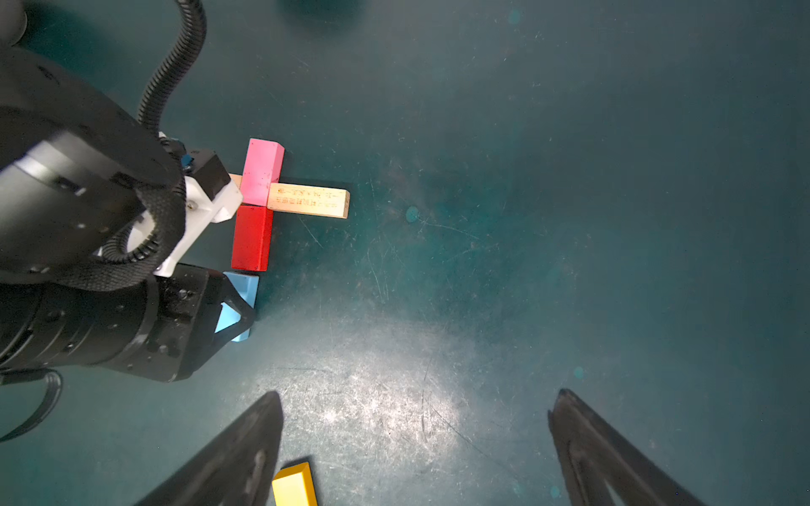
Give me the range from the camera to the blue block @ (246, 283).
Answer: 276 millimeters
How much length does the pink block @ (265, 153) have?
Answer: 62 millimeters
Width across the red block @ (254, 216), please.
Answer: 34 millimeters
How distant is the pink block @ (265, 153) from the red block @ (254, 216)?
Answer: 60 millimeters
